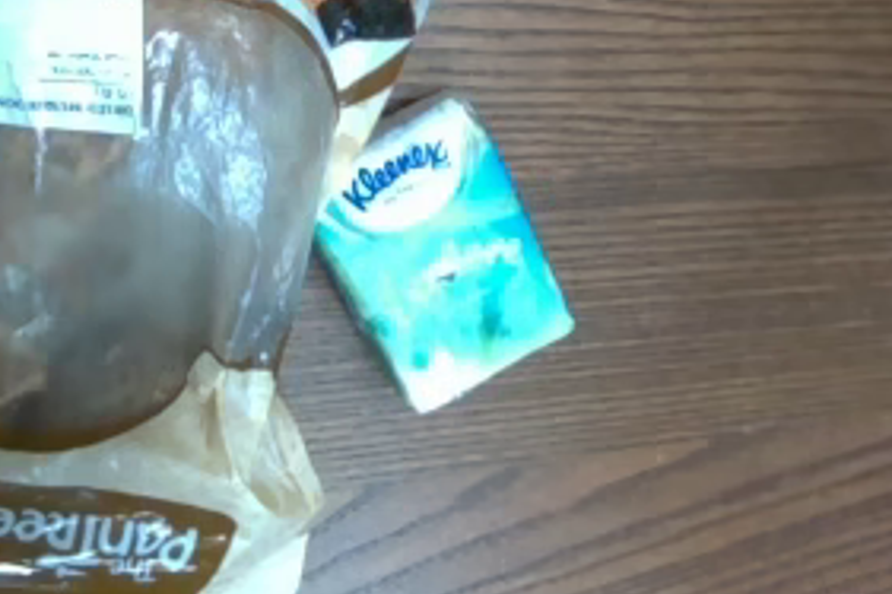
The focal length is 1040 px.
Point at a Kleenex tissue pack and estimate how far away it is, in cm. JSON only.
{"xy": [423, 233], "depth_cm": 27.3}
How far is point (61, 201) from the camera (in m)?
0.23
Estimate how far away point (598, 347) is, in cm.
32.8
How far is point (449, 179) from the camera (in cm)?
27.1
